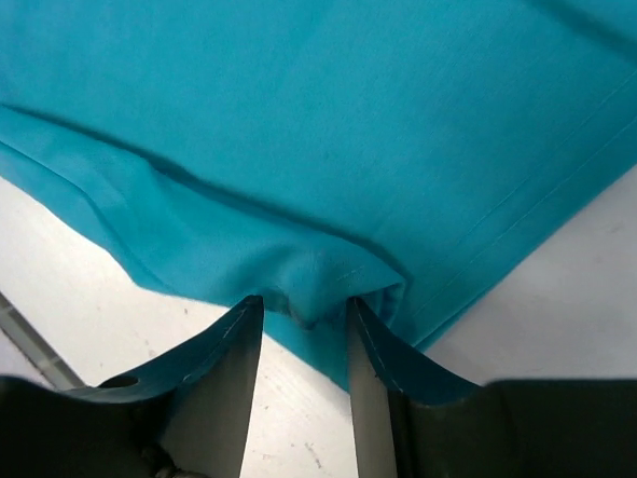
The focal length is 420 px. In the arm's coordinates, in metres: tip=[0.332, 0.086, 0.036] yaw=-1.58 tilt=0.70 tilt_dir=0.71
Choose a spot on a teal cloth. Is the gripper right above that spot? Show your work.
Teal cloth: at (305, 150)
Spot straight below the gripper: (315, 296)
Gap right in the image ~ -0.012 m
Gap up in the image ~ 0.050 m
Image right, in the arm's axes = (cos(yaw), sin(yaw)) = (cos(-1.58), sin(-1.58)) = (-0.009, -1.000)
Image up, in the arm's axes = (-sin(yaw), cos(yaw)) = (1.000, -0.009)
Move = gap right * image right + gap up * image up = -0.012 * (-0.009, -1.000) + 0.050 * (1.000, -0.009) = (0.050, 0.012) m
Target = tip + move = (0.332, 0.086) + (0.050, 0.012) = (0.382, 0.098) m
Length of the move = sqrt(0.050**2 + 0.012**2) = 0.051 m
Lined up (within 0.02 m)? 0.051 >= 0.02, so no
